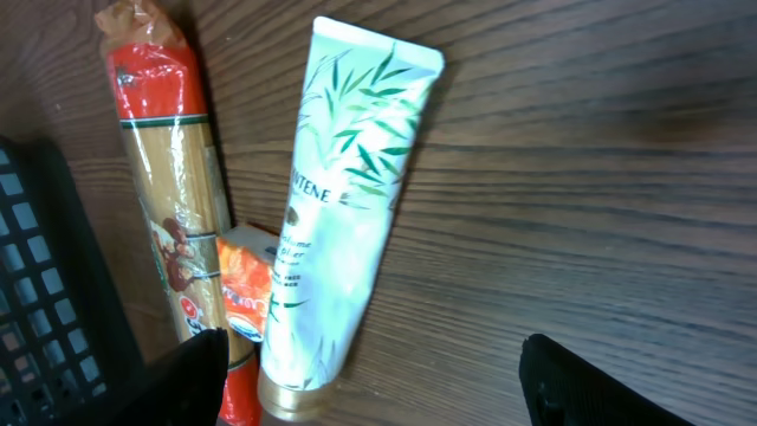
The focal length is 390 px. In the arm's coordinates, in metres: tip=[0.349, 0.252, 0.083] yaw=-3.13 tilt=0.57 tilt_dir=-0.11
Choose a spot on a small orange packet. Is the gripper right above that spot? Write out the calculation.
Small orange packet: pixel (248, 244)
Going straight down, the gripper lands at: (488, 230)
Error right in the image ~ -0.139 m
Error up in the image ~ -0.037 m
Image right, in the arm's axes = (cos(yaw), sin(yaw)) = (cos(-3.13), sin(-3.13)) = (-1.000, -0.012)
Image up, in the arm's axes = (-sin(yaw), cos(yaw)) = (0.012, -1.000)
Move = error right * image right + error up * image up = -0.139 * (-1.000, -0.012) + (-0.037) * (0.012, -1.000) = (0.139, 0.039) m
New position = tip + move = (0.349, 0.252) + (0.139, 0.039) = (0.488, 0.291) m
Distance to move = sqrt(0.139**2 + 0.039**2) = 0.144 m
Lined up (within 0.02 m)? 0.144 >= 0.02, so no
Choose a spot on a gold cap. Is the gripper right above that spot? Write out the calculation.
Gold cap: pixel (296, 406)
Going straight down, the gripper lands at: (488, 230)
Error right in the image ~ -0.082 m
Error up in the image ~ -0.113 m
Image right, in the arm's axes = (cos(yaw), sin(yaw)) = (cos(-3.13), sin(-3.13)) = (-1.000, -0.012)
Image up, in the arm's axes = (-sin(yaw), cos(yaw)) = (0.012, -1.000)
Move = error right * image right + error up * image up = -0.082 * (-1.000, -0.012) + (-0.113) * (0.012, -1.000) = (0.081, 0.114) m
New position = tip + move = (0.349, 0.252) + (0.081, 0.114) = (0.430, 0.366) m
Distance to move = sqrt(0.081**2 + 0.114**2) = 0.140 m
Lined up (within 0.02 m)? 0.140 >= 0.02, so no
